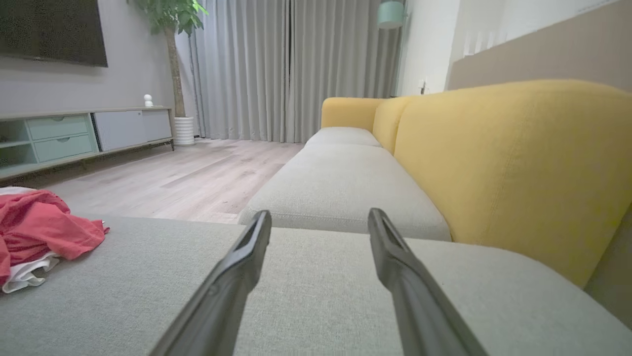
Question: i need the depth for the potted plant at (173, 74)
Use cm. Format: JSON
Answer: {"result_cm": 293.8}

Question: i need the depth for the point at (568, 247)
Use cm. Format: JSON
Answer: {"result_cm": 51.1}

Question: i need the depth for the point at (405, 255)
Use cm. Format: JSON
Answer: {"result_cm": 8.0}

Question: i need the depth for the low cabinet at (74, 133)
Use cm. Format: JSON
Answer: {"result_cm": 177.8}

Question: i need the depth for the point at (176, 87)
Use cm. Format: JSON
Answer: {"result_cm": 298.2}

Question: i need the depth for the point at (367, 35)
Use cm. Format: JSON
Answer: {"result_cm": 319.5}

